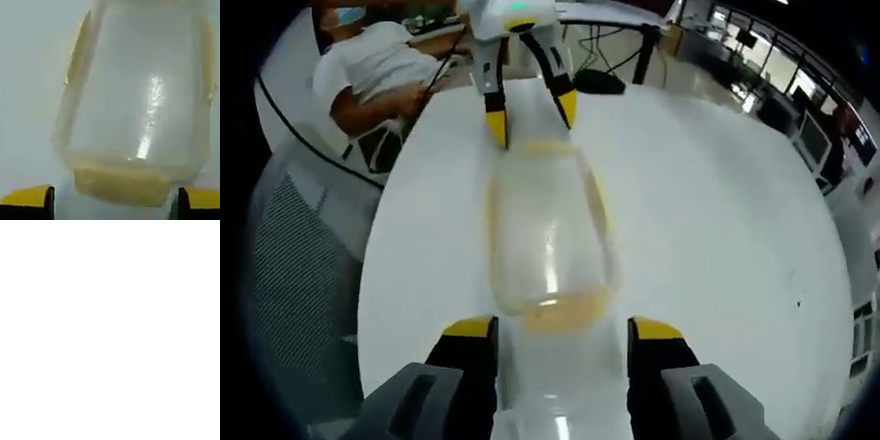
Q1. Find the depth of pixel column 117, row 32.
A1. Its depth is about 7.5 inches.

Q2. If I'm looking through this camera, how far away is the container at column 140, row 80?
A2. It's 6.7 inches away.

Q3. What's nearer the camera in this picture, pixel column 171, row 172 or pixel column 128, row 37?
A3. Pixel column 171, row 172 is in front.

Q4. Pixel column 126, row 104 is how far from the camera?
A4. The depth is 6.5 inches.

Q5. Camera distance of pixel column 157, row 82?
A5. Depth: 6.6 inches.

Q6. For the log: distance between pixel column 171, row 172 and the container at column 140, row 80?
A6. Straight line: 2.9 inches.

